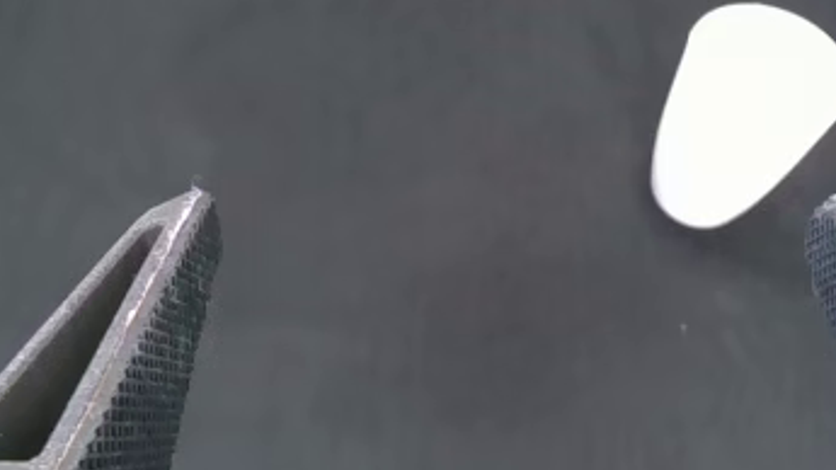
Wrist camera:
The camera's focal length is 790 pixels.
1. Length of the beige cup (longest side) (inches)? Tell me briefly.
I'd put the beige cup at 4.4 inches.
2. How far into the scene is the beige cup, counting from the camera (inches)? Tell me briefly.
The camera is 14.4 inches from the beige cup.
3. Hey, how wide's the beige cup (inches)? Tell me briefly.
Something like 3.0 inches.
